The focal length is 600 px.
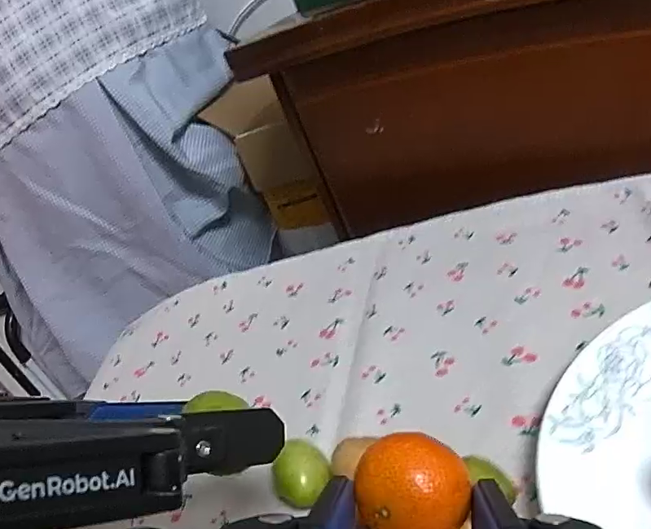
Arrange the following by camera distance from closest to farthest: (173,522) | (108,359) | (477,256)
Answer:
(173,522) → (477,256) → (108,359)

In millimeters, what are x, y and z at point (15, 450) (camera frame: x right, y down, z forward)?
(-60, 33, 101)

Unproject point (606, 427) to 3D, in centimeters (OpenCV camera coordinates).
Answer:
(11.6, 6.6, 22.5)

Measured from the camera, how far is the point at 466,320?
334mm

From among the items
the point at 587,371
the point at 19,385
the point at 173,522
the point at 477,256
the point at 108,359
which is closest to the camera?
the point at 587,371

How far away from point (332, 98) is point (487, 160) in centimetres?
12.8

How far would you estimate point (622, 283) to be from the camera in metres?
0.309

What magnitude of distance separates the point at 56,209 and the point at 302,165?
29.0 centimetres

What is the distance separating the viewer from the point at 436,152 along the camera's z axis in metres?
0.458

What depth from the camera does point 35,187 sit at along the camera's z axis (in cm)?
64.8

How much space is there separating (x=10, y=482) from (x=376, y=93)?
39.8cm

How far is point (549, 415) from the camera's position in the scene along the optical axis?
237 millimetres

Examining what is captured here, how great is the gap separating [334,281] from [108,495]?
1.031ft

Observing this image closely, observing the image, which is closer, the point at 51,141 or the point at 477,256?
the point at 477,256

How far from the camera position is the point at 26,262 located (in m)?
0.691

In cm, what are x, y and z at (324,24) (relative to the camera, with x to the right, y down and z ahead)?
(-0.5, -17.2, 41.3)

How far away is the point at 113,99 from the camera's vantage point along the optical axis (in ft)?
2.047

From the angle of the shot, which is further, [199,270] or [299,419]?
[199,270]

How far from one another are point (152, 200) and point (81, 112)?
5.14 inches

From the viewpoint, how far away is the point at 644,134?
1.262ft

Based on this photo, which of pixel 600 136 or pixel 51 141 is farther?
pixel 51 141

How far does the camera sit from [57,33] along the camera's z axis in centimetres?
58.5

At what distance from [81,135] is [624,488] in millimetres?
618
